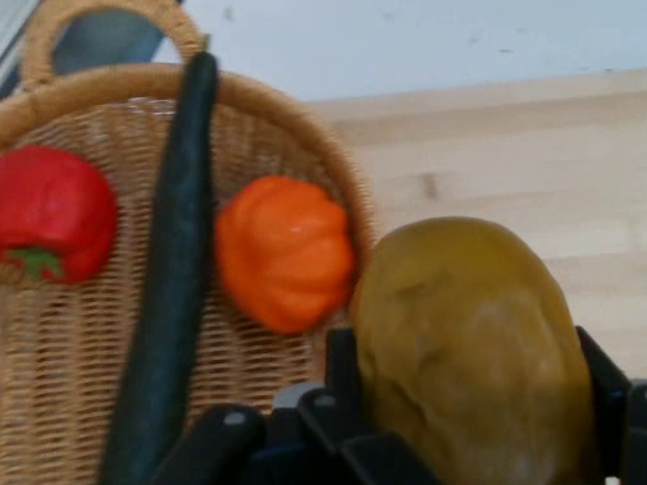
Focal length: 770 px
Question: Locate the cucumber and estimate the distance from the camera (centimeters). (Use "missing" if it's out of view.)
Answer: (165, 297), 37.8 centimeters

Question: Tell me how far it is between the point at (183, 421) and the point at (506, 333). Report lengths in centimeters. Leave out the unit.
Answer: 24.7

